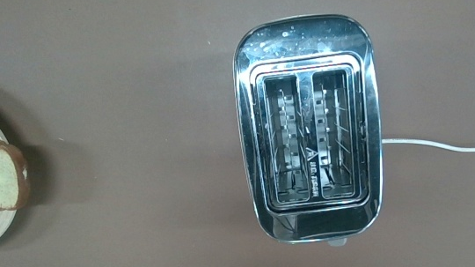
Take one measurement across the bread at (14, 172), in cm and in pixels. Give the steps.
Physical size: about 9.4 cm
Endpoints: (14, 147), (14, 209)
Size in the image = 209 - 147 = 62 px
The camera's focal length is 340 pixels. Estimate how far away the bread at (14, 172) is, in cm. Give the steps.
Distance from the camera = focal length * physical size / size in the image = 340 * 9.4 / 62 = 51.5 cm
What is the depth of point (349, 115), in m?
0.378
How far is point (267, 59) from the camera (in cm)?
35.5
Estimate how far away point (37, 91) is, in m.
0.544
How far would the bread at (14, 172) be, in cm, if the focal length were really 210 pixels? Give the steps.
Distance from the camera = focal length * physical size / size in the image = 210 * 9.4 / 62 = 31.8 cm
